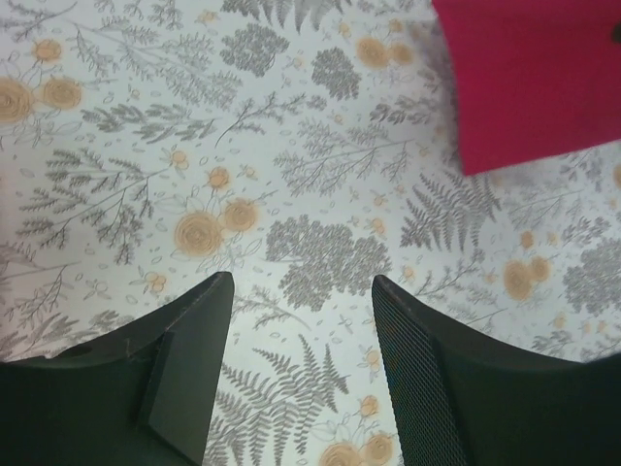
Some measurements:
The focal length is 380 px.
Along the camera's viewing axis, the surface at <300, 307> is 35 centimeters out.
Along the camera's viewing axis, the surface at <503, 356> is 7 centimeters out.
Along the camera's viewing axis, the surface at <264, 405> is 32 centimeters out.
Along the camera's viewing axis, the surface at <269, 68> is 38 centimeters out.
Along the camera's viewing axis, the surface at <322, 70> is 40 centimeters out.
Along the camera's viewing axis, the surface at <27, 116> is 30 centimeters out.
